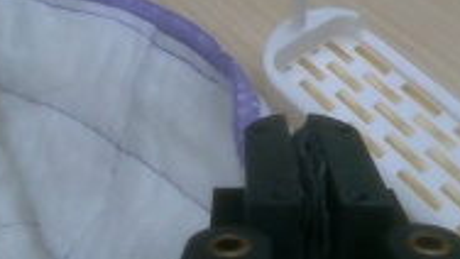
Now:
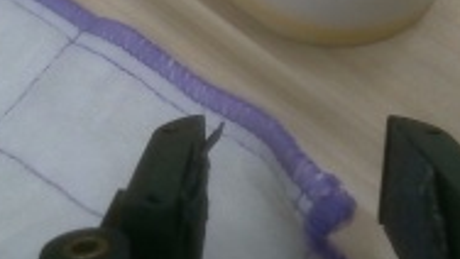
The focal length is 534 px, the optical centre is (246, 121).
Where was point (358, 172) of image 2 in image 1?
out of view
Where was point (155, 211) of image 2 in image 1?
on the gripper
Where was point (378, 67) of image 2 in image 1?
out of view
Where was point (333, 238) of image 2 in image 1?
out of view
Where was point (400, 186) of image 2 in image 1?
out of view
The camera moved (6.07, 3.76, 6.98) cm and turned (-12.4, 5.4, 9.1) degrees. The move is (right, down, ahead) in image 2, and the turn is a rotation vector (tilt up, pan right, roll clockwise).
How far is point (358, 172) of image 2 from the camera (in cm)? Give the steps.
In image 1: out of view, so can't triangulate
Estimated depth ≈ 13.2 cm
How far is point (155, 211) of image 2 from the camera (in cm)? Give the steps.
In image 1: it moves with the camera, so can't triangulate
Estimated depth ≈ 7.1 cm
